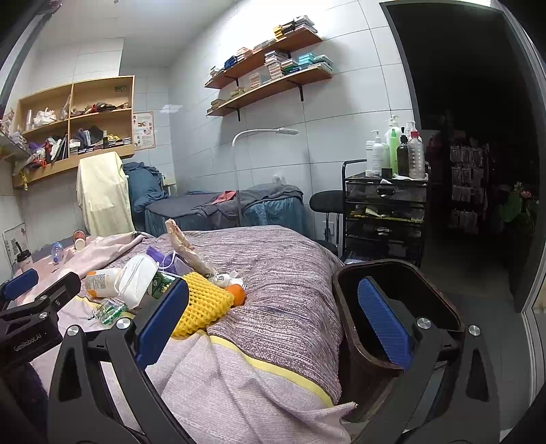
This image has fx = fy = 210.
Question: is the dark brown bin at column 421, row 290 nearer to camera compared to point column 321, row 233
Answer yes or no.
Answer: yes

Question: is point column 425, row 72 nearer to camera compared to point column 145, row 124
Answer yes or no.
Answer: yes

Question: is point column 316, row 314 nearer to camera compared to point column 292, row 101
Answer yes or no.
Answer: yes

